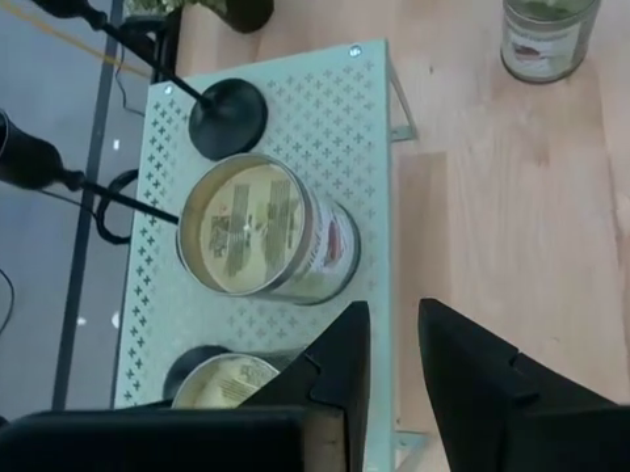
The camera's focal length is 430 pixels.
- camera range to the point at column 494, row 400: 6.0 cm
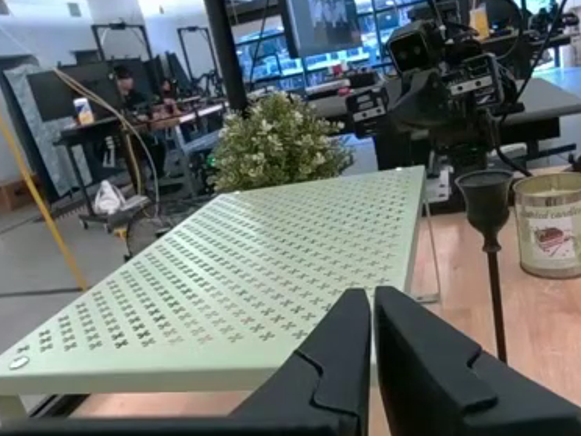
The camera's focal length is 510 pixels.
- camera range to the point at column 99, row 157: 469.2 cm
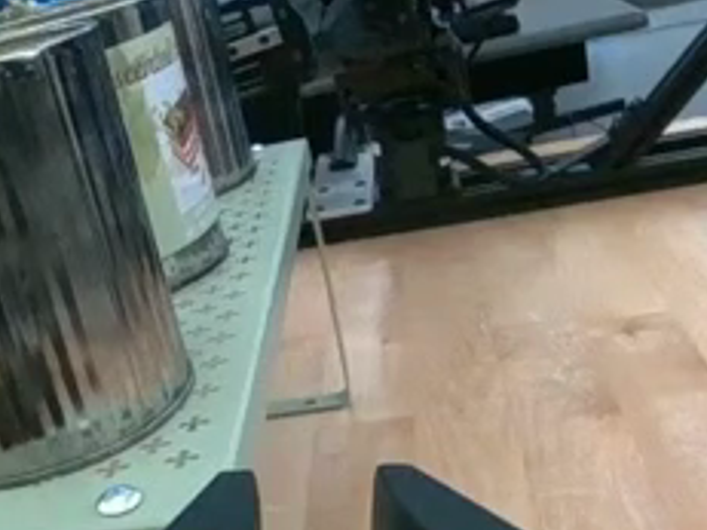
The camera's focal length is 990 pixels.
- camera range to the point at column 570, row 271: 63.3 cm
